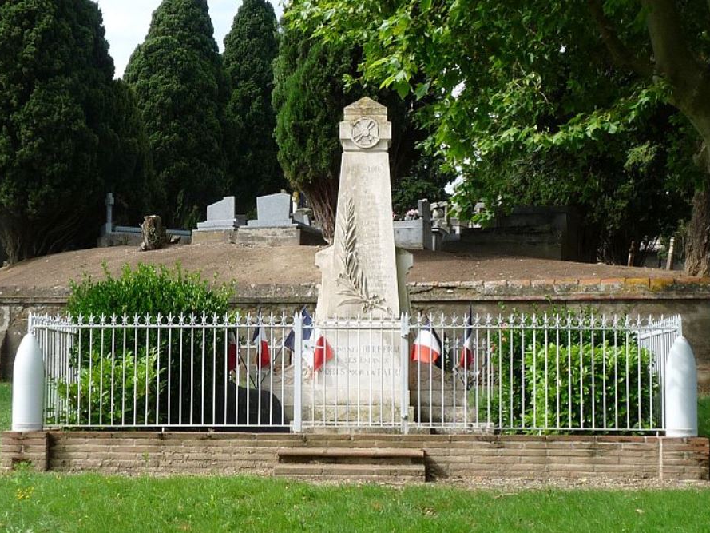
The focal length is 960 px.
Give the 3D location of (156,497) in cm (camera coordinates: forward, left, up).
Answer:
(792, 163, -189)

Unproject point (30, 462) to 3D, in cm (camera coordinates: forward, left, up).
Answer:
(923, 309, -186)

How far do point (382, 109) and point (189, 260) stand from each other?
37.0 feet

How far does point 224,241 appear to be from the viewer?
78.7 feet

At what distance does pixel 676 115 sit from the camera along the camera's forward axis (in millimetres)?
13922

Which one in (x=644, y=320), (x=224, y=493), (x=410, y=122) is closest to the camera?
(x=224, y=493)

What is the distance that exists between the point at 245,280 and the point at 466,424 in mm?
10542

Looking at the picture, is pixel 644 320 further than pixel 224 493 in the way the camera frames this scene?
Yes

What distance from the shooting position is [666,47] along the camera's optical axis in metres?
9.63

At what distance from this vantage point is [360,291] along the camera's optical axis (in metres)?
10.8

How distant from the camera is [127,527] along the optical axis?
7069 millimetres

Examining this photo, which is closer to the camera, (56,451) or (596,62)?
(56,451)

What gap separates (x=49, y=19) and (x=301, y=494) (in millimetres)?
21624

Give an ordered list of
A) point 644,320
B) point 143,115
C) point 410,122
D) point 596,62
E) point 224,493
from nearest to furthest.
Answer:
point 224,493, point 596,62, point 644,320, point 410,122, point 143,115

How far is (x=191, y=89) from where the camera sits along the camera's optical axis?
37038mm

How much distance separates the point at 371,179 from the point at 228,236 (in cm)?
1350

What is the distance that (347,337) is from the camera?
1028 centimetres

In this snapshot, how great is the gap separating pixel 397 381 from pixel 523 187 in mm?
14884

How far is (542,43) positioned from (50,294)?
11137mm

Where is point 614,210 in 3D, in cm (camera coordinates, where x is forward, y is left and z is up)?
(2395, -648, 139)

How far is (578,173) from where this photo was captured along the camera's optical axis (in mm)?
17300

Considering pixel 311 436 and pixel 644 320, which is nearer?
pixel 311 436

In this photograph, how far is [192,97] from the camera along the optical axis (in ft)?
121
